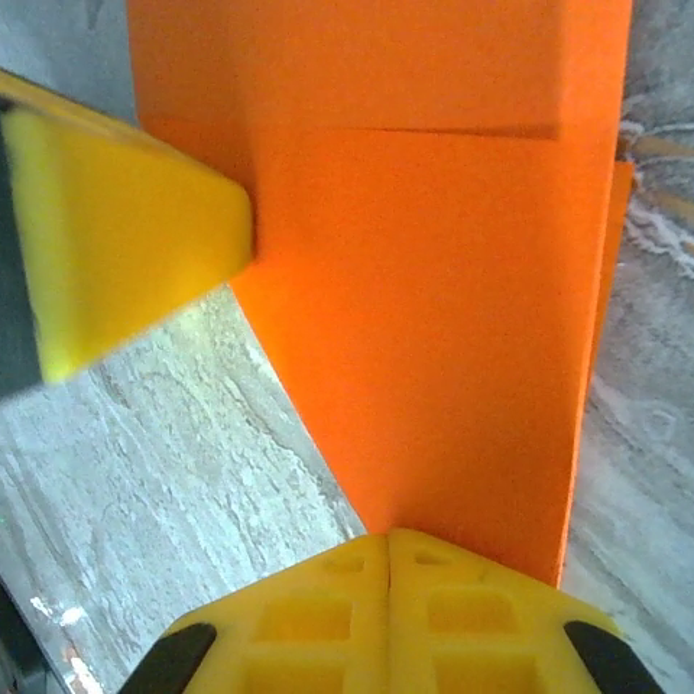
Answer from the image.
finger-to-orange sheet located at (420, 289) gap: 4.6 cm
